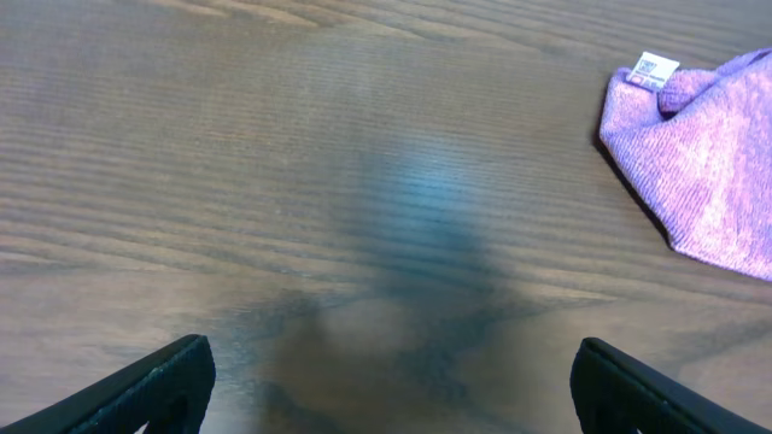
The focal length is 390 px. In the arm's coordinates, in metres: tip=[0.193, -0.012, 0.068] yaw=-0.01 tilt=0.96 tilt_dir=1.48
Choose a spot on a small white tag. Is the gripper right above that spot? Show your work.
Small white tag: at (655, 68)
Where the gripper would land: (363, 388)
Error right in the picture: about 0.187 m
Error up in the picture: about 0.201 m
Picture right, in the arm's axes = (cos(yaw), sin(yaw)) = (cos(-0.01), sin(-0.01)) = (1.000, -0.010)
Picture up, in the arm's axes = (-sin(yaw), cos(yaw)) = (0.010, 1.000)
Move = error right * picture right + error up * picture up = 0.187 * (1.000, -0.010) + 0.201 * (0.010, 1.000) = (0.189, 0.199) m
New position = tip + move = (0.193, -0.012) + (0.189, 0.199) = (0.382, 0.187) m
Length of the move = sqrt(0.189^2 + 0.199^2) = 0.274 m
Lined up (within 0.02 m)? 0.274 >= 0.02, so no
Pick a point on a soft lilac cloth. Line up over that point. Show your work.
Soft lilac cloth: at (684, 134)
Where the gripper would land: (363, 388)
Error right in the picture: about 0.180 m
Error up in the picture: about 0.138 m
Picture right, in the arm's axes = (cos(yaw), sin(yaw)) = (cos(-0.01), sin(-0.01)) = (1.000, -0.010)
Picture up, in the arm's axes = (-sin(yaw), cos(yaw)) = (0.010, 1.000)
Move = error right * picture right + error up * picture up = 0.180 * (1.000, -0.010) + 0.138 * (0.010, 1.000) = (0.181, 0.136) m
New position = tip + move = (0.193, -0.012) + (0.181, 0.136) = (0.374, 0.124) m
Length of the move = sqrt(0.181^2 + 0.136^2) = 0.226 m
Lined up before the move (within 0.02 m)? 0.226 >= 0.02, so no
